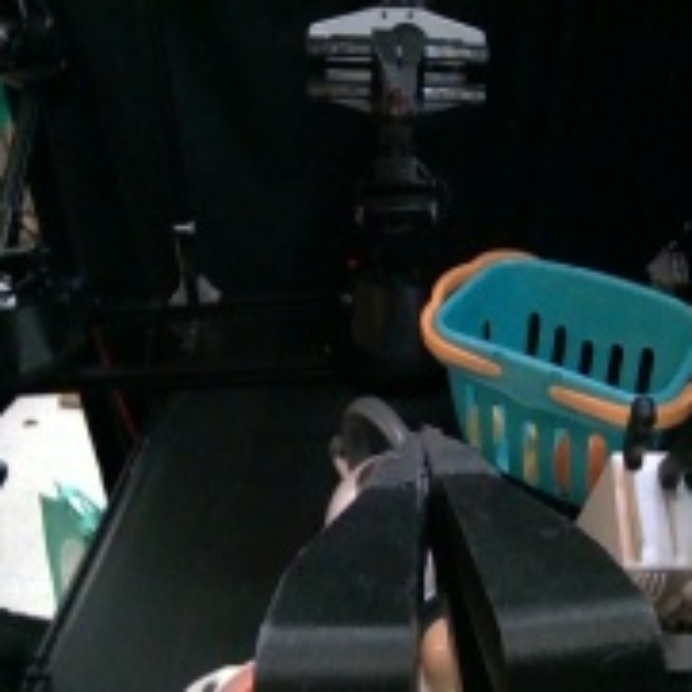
* **distance to the point at (x=621, y=151) minus distance to the point at (x=571, y=483):** 27.2 centimeters.
* **the point at (x=540, y=288) camera depth:** 76.2 centimeters.
* **depth offset the point at (x=349, y=177) relative to the point at (x=514, y=567):** 81.9 centimeters.
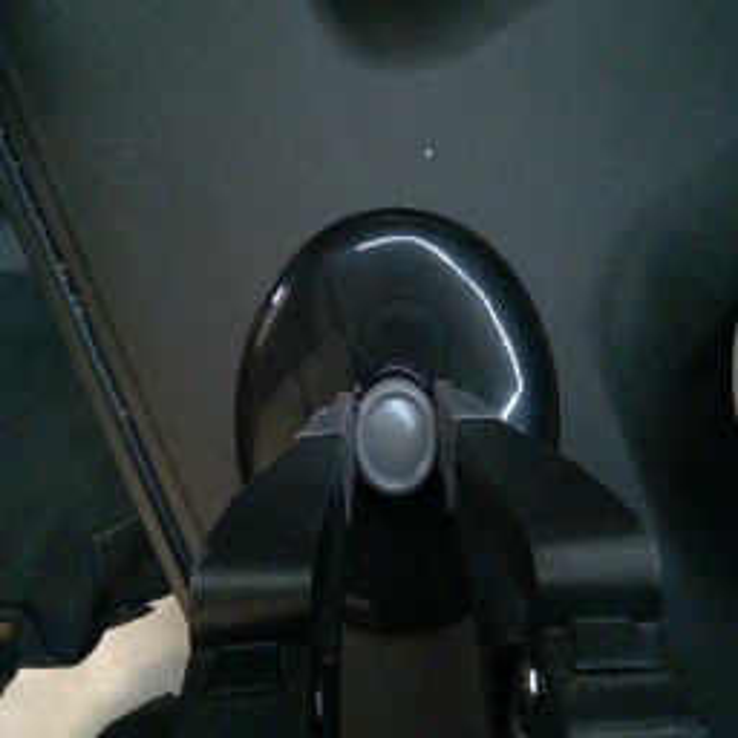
* **the point at (x=47, y=200) camera depth:** 18.5 centimeters.
* **depth offset the point at (x=477, y=171) relative to the point at (x=278, y=684):** 9.6 centimeters.
